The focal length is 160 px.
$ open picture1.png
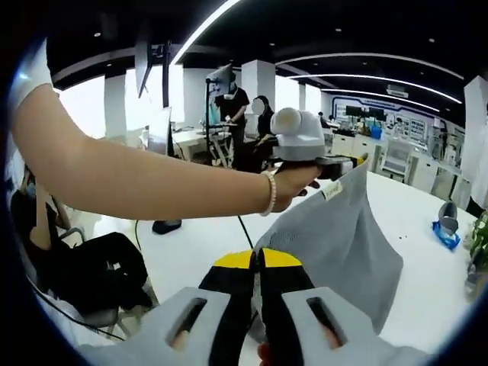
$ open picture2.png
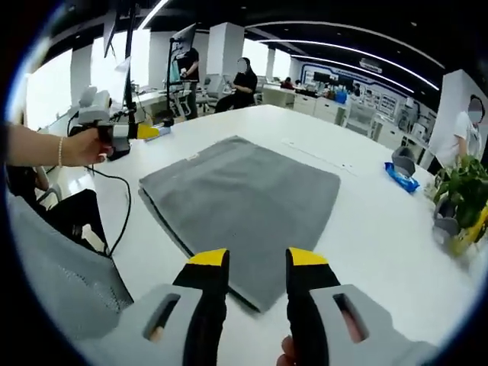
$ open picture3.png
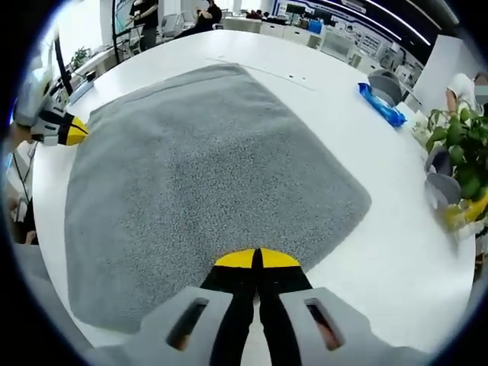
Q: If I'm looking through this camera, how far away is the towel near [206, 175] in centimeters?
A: Around 15 centimetres.
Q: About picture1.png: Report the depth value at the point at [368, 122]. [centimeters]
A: Around 434 centimetres.
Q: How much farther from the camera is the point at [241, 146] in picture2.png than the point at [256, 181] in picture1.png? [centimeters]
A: 31 centimetres.
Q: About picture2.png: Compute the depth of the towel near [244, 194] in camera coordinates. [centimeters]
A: Around 31 centimetres.
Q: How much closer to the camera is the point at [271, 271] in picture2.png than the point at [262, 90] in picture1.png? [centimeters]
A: 399 centimetres.
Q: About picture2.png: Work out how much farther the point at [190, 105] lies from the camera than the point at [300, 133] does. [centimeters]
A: Around 155 centimetres.
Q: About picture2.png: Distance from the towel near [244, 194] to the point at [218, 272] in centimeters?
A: Around 24 centimetres.
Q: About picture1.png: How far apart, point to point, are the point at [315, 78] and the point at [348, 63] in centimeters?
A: Around 221 centimetres.
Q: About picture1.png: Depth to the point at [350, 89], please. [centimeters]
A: Around 496 centimetres.
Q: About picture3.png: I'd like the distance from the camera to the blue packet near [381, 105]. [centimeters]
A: Around 29 centimetres.
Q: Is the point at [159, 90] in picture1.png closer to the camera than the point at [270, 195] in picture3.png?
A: No.
